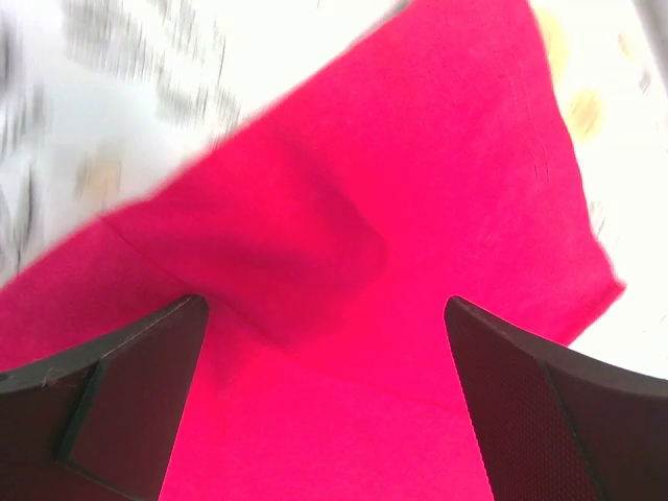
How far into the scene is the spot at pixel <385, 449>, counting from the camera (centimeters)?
19.2 cm
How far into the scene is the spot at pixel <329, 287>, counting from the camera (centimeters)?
15.9 cm
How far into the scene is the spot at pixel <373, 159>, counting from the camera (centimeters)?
15.5 cm
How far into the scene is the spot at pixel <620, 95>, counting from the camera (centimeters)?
19.0 cm
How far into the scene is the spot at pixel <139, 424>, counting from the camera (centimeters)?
9.9 cm
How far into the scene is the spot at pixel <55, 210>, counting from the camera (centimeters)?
12.7 cm
